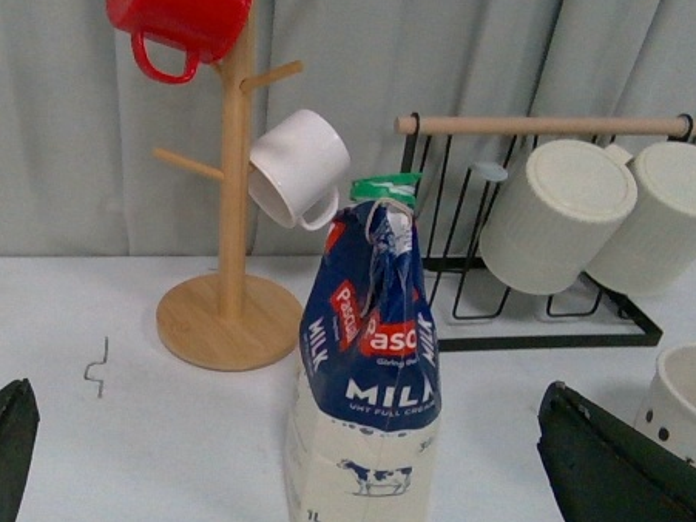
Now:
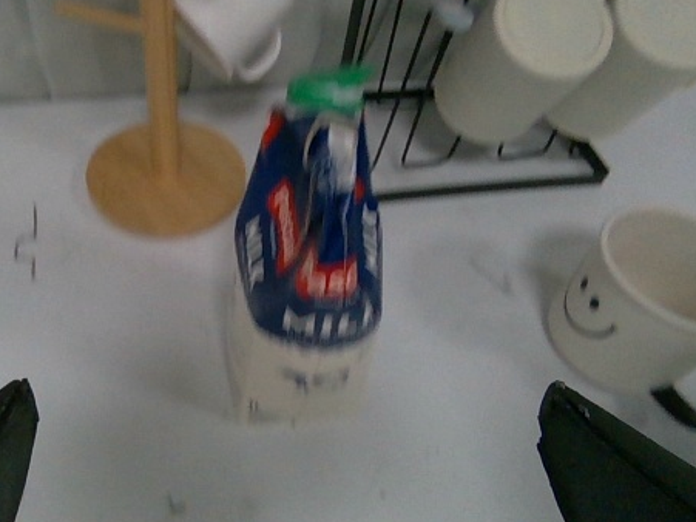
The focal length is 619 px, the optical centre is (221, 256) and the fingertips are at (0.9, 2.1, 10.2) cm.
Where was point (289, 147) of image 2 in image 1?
[350, 243]
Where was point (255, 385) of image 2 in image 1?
[316, 487]
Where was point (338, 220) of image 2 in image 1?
[398, 278]
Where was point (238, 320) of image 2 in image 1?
[301, 412]
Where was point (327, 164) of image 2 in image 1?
[386, 236]
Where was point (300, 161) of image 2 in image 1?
[362, 240]
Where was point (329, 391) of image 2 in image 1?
[391, 495]
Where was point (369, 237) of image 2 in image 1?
[425, 334]
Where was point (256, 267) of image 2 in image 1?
[321, 354]
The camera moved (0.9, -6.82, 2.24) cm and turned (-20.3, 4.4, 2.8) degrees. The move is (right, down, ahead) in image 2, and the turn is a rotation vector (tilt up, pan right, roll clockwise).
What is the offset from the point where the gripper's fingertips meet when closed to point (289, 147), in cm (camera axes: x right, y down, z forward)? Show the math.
Match in image 1: (350, 243)
Lens distortion: small
Without the rotation = (350, 243) rotated by (20.3, -4.4, -2.8) degrees = (302, 8)
Disparity in y = 8 - 147 = -139 px
Pixels from centre = 8 - 256 = -248 px
Depth = (focal length * move down - pixels from centre * move ahead) / disparity = (619 * (-6.82) - (-248) * 2.24) / (-139) = (-4221.58 - (-555.52)) / (-139) = -3666.06 / (-139) = 26.4 cm
Right of the camera = (x - centre x) * depth / focal length = (289 - 221) * 26.4 / 619 = 2.9 cm
Down from the camera = (y - centre y) * depth / focal length = (147 - 256) * 26.4 / 619 = -4.6 cm
Offset = (right, down, depth) - fingertips = (2.9, -4.6, 26.4) - (0.9, 2.1, 10.2) = (2.0, -6.7, 16.2) cm
Would the fingertips close on that exact spot? no
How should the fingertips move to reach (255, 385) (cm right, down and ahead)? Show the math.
Match in image 1: (316, 487)
Lens distortion: small
Without the rotation = (316, 487) rotated by (20.3, -4.4, -2.8) degrees = (268, 253)
Disparity in y = 253 - 385 = -132 px
Pixels from centre = 253 - 256 = -3 px
Depth = (focal length * move down - pixels from centre * move ahead) / disparity = (619 * (-6.82) - (-3) * 2.24) / (-132) = (-4221.58 - (-6.72)) / (-132) = -4214.86 / (-132) = 31.9 cm
Right of the camera = (x - centre x) * depth / focal length = (255 - 221) * 31.9 / 619 = 1.8 cm
Down from the camera = (y - centre y) * depth / focal length = (385 - 256) * 31.9 / 619 = 6.6 cm
Offset = (right, down, depth) - fingertips = (1.8, 6.6, 31.9) - (0.9, 2.1, 10.2) = (0.9, 4.5, 21.7) cm
Would the fingertips close on that exact spot? no
